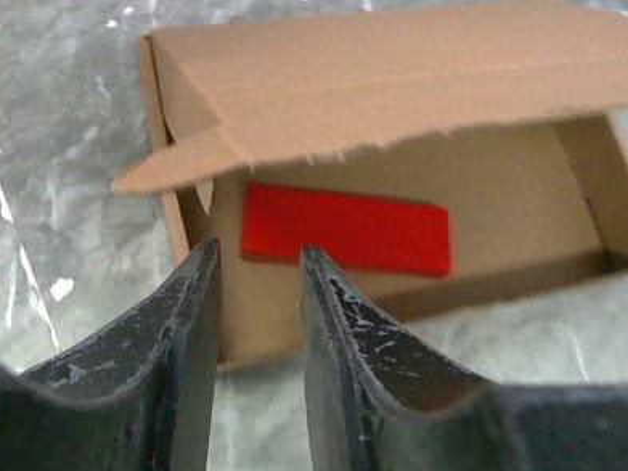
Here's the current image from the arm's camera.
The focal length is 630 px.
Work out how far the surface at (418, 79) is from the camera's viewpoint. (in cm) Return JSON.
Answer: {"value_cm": 17.3}
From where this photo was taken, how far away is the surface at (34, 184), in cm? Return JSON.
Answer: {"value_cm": 24.4}
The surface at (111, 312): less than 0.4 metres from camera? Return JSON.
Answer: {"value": true}
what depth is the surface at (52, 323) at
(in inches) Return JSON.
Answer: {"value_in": 9.1}
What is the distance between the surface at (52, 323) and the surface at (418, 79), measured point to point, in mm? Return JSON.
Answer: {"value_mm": 159}
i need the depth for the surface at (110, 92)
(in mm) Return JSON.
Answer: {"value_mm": 263}
